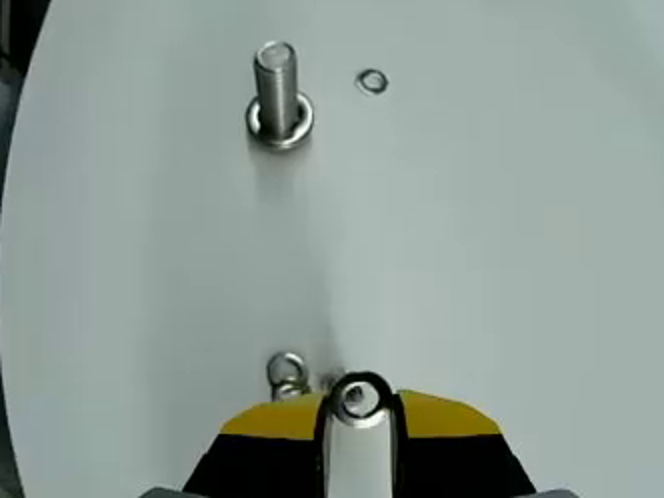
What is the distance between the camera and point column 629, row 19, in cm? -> About 29.4 cm
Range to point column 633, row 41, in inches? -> About 11.2 in
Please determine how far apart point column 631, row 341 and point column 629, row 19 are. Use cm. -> About 31.3 cm
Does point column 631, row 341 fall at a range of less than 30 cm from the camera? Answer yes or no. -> Yes
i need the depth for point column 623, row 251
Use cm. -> About 22.6 cm
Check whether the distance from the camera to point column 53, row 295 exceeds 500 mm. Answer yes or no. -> No
